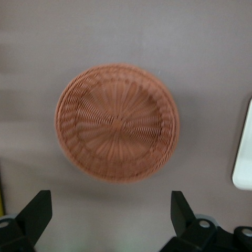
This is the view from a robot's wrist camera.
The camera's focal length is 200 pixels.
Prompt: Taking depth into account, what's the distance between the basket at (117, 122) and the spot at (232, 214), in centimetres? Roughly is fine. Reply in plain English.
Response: Around 43cm.

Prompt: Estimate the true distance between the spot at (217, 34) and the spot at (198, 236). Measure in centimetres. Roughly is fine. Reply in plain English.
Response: Straight line: 47cm.

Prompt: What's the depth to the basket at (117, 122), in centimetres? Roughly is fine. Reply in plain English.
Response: The camera is 52cm from the basket at (117, 122).

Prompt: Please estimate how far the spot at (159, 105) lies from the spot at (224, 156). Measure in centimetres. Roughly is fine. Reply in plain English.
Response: 23cm or so.

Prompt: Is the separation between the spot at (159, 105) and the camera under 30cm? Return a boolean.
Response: false

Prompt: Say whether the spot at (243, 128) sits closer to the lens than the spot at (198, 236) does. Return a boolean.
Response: false

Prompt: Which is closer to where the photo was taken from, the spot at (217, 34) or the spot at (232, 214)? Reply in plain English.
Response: The spot at (217, 34), I think.

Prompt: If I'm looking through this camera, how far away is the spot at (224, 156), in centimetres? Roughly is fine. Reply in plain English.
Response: Its depth is about 53cm.

